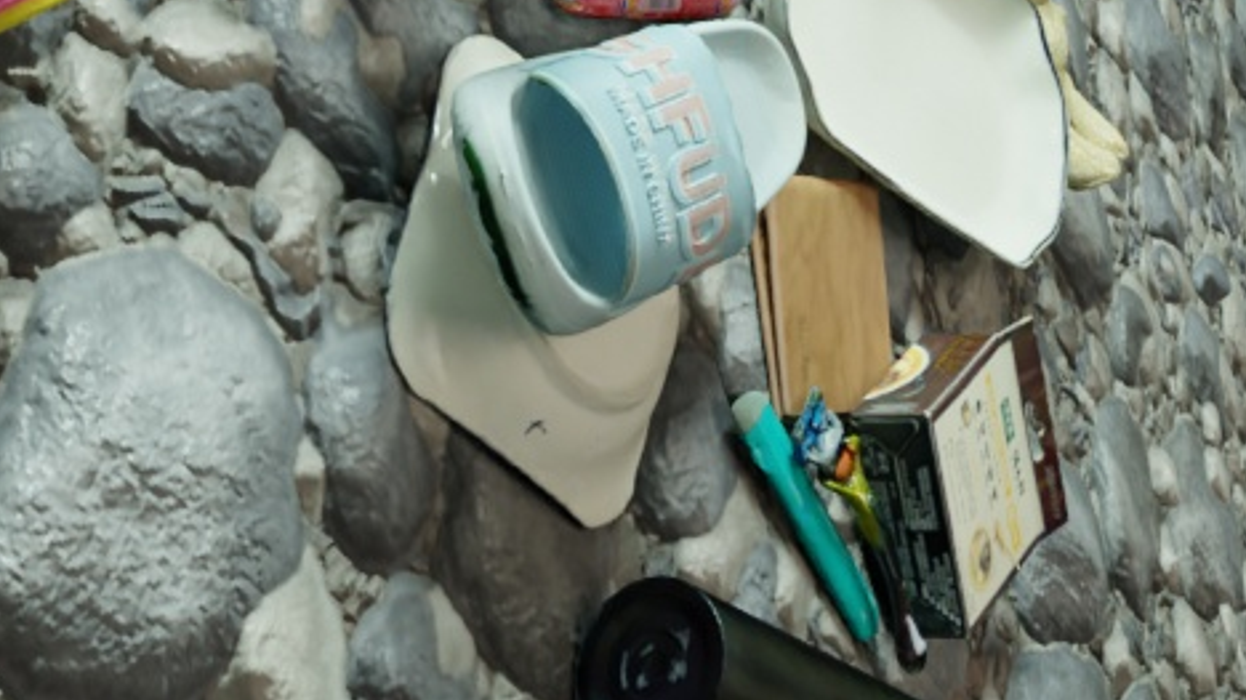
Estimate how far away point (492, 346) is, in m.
0.943
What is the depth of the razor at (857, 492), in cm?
110.1
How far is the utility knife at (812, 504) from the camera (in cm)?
109.0
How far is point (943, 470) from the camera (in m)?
1.141
